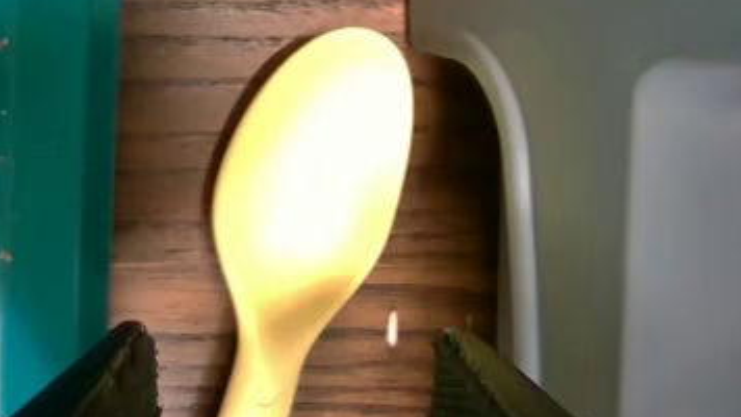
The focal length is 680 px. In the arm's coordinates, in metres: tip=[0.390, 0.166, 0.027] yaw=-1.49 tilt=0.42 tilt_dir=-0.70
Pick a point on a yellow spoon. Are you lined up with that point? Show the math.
Yellow spoon: pixel (309, 182)
Going straight down, the gripper lands at: (254, 304)
Error right in the picture ≈ 0.009 m
Error up in the picture ≈ 0.021 m
Picture right, in the arm's axes = (cos(yaw), sin(yaw)) = (cos(-1.49), sin(-1.49)) = (0.081, -0.997)
Picture up, in the arm's axes = (-sin(yaw), cos(yaw)) = (0.997, 0.081)
Move = error right × picture right + error up × picture up = 0.009 × (0.081, -0.997) + 0.021 × (0.997, 0.081) = (0.022, -0.007) m
Target = tip + move = (0.390, 0.166) + (0.022, -0.007) = (0.412, 0.159) m
Distance to move = √(0.022² + (-0.007)²) = 0.023 m
Lined up (within 0.02 m)? 0.023 ≥ 0.02, so no
